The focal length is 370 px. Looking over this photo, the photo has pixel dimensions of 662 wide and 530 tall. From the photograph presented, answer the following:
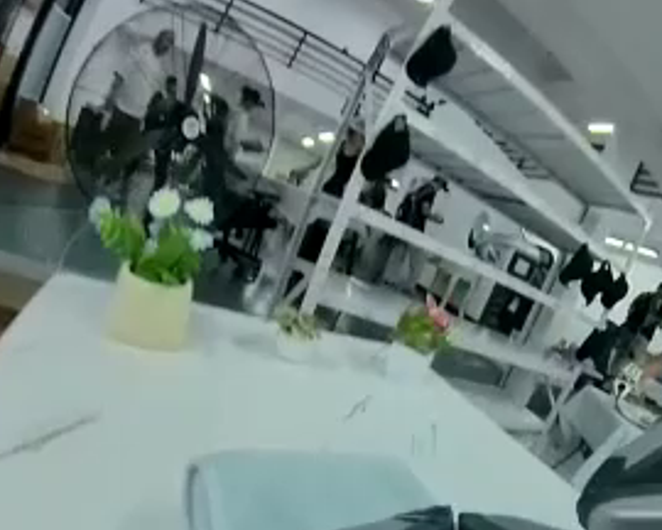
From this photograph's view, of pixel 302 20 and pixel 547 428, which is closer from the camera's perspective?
pixel 547 428

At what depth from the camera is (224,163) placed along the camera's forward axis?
146.0 cm

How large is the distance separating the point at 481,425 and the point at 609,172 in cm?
196.3

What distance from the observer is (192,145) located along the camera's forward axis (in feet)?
4.357

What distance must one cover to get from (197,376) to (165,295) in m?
0.102

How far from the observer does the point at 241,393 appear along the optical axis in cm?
42.9

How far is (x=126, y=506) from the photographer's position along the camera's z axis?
226mm

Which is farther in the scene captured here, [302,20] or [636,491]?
[302,20]

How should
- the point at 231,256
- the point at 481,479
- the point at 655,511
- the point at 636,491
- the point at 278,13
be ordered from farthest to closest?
1. the point at 278,13
2. the point at 231,256
3. the point at 481,479
4. the point at 636,491
5. the point at 655,511

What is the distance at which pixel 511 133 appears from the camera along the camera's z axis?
2066 millimetres

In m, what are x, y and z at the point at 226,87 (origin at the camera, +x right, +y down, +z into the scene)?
(-0.389, -0.631, 1.347)

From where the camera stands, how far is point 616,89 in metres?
2.200

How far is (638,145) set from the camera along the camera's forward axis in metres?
2.389

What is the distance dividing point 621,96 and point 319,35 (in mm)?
5754

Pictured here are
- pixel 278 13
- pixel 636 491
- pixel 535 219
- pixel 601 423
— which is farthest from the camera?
pixel 278 13

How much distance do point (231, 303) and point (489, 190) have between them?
1589 mm

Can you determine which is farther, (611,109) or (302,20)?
(302,20)

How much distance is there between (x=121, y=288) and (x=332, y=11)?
7.636m

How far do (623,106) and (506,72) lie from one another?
1734mm

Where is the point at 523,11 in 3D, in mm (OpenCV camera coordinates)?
(1086, -1699, 1995)

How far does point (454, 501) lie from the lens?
1.060ft

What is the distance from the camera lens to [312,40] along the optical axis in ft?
21.839

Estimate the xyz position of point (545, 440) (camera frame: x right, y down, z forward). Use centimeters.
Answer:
(148.0, 124.4, 212.1)
